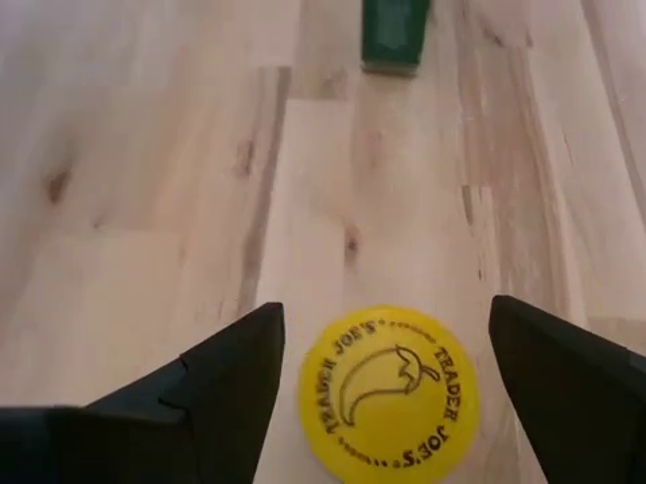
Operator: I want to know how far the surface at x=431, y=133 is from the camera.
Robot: Approx. 28.5 cm
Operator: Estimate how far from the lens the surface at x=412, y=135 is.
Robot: Approx. 28.6 cm
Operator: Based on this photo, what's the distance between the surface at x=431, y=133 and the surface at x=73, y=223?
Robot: Approx. 23.0 cm
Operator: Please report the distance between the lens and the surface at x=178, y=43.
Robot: Approx. 33.6 cm
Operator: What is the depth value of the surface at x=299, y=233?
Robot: Approx. 25.7 cm
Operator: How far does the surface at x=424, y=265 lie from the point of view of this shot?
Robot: Approx. 24.3 cm
